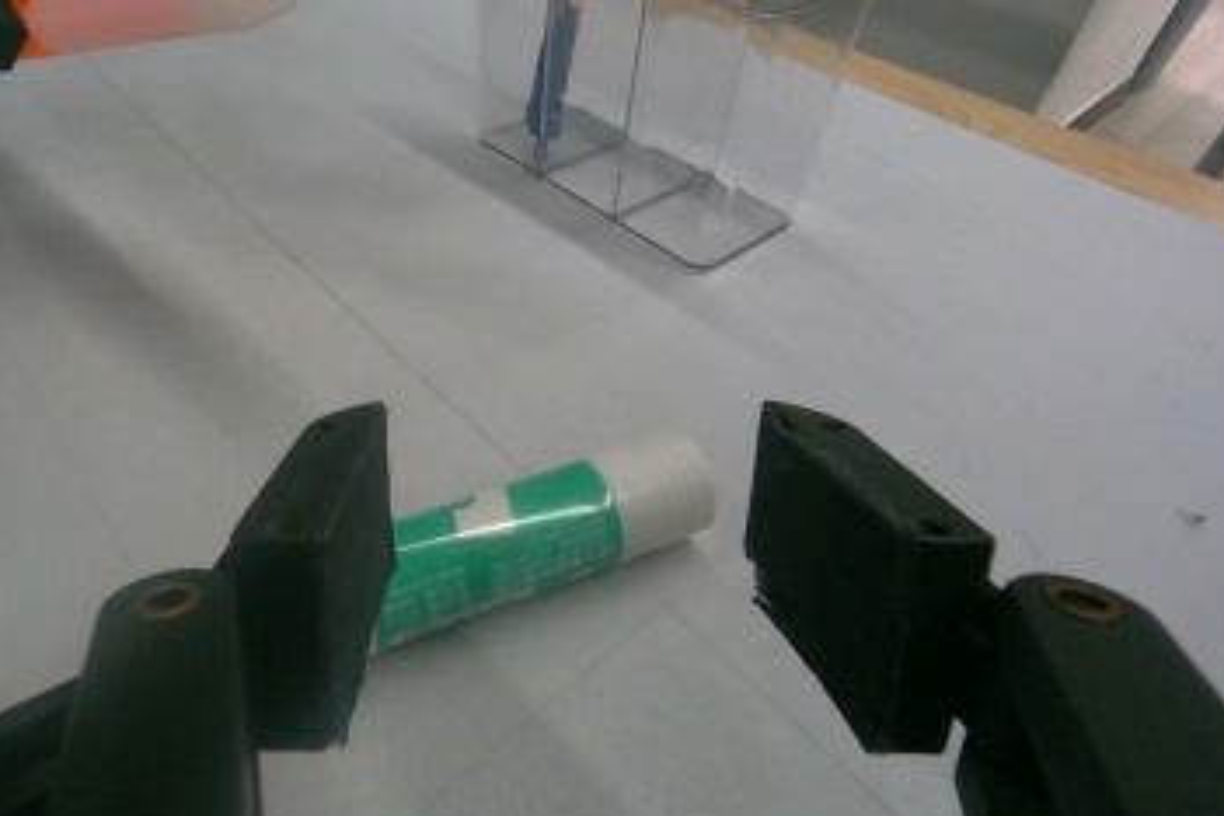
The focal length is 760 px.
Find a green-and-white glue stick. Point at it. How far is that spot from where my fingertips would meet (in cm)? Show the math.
Where the fingertips would meet: at (564, 461), depth ≈ 11.2 cm
Green-and-white glue stick: at (503, 545), depth ≈ 15.8 cm
Forward = object depth - fingertip depth = 15.8 - 11.2 = 4.6 cm
Right of the fingertips ≈ -0.9 cm
Down from the fingertips ≈ 2.0 cm
Distance = sqrt(forward^2 + right^2 + down^2) = sqrt(4.6^2 + (-0.9)^2 + 2.0^2) = 5.1 cm
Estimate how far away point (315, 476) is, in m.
0.08
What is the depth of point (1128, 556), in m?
0.19
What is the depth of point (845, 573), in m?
0.08
